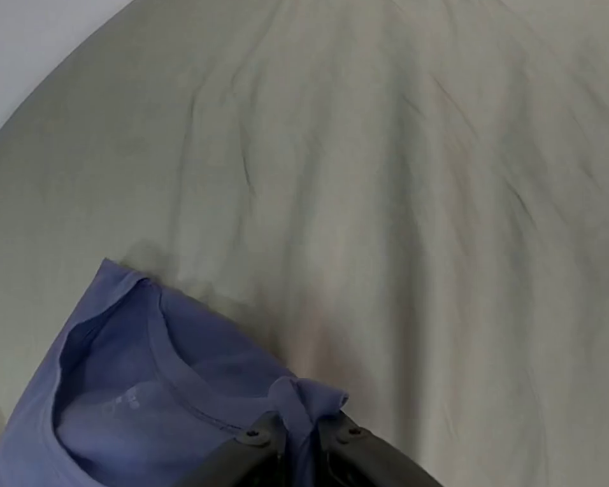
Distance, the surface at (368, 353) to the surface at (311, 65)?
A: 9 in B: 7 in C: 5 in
A
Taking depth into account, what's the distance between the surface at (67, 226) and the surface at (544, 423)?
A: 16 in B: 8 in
A
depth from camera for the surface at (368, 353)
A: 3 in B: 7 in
B
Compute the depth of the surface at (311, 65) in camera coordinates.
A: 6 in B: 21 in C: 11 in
C
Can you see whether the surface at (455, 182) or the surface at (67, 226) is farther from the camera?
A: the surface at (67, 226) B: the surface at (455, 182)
A
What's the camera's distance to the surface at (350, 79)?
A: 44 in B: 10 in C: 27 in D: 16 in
B
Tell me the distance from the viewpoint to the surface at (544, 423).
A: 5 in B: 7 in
A
